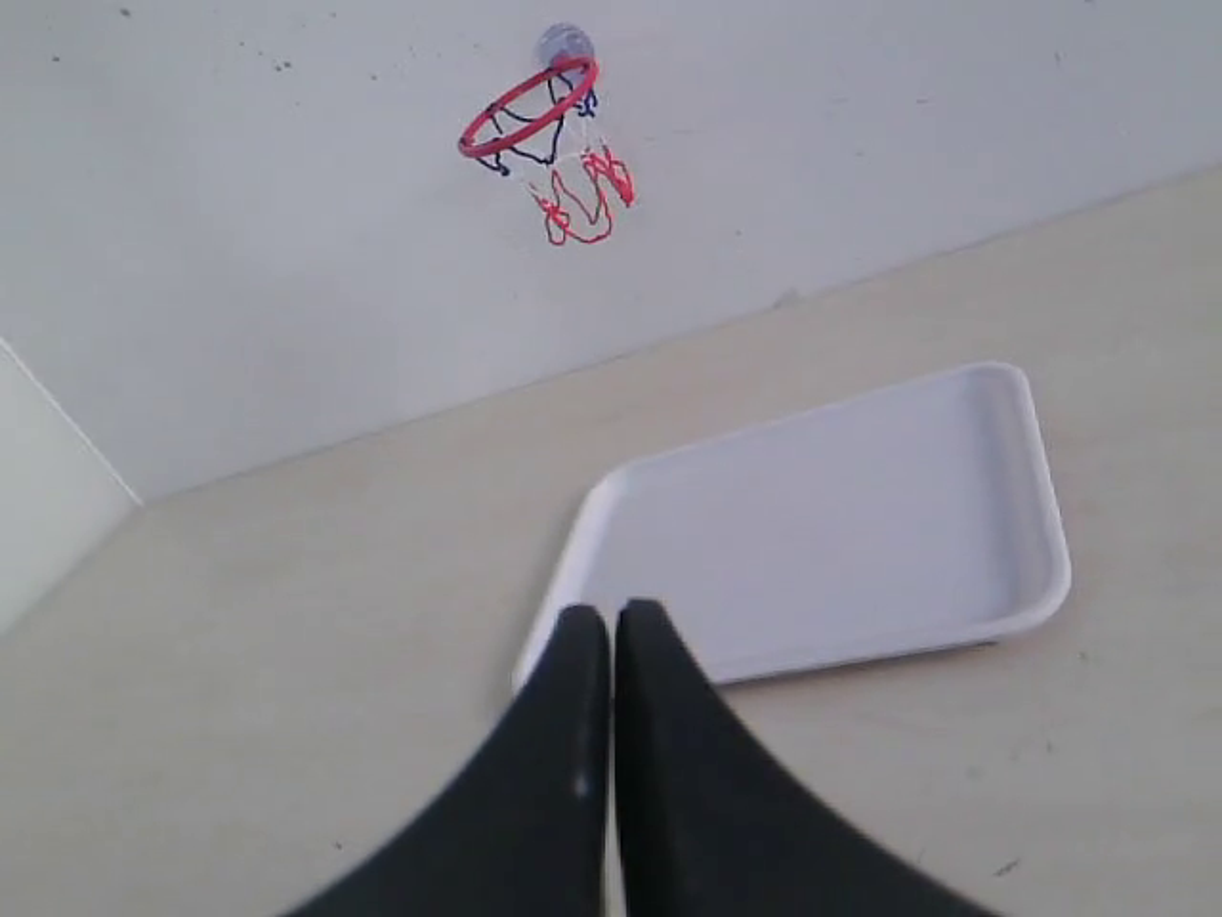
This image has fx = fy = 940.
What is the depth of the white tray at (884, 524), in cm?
47.7
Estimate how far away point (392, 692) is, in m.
0.54
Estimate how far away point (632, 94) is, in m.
0.66
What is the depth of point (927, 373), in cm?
55.1
